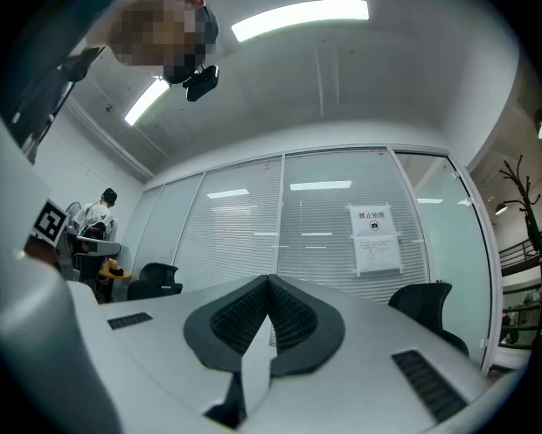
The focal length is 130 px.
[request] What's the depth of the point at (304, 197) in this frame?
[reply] The depth is 0.996 m.
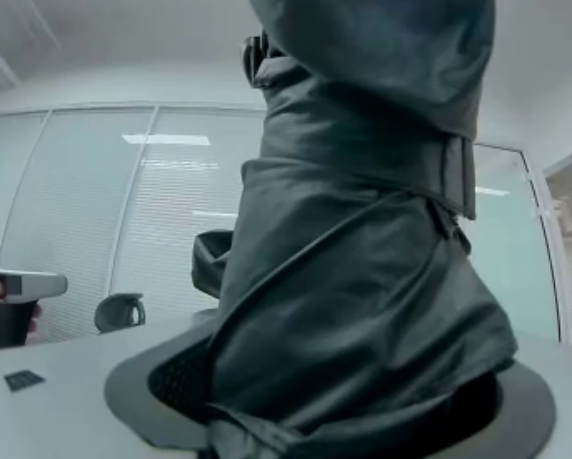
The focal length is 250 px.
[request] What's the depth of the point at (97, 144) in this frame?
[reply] The depth is 1.532 m.
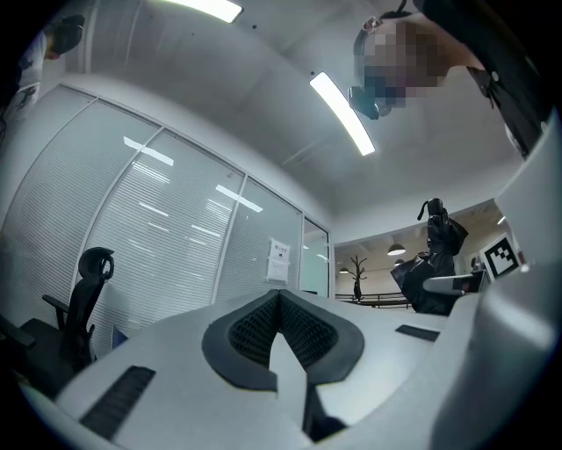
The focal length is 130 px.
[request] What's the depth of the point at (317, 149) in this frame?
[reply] The depth is 2.170 m.
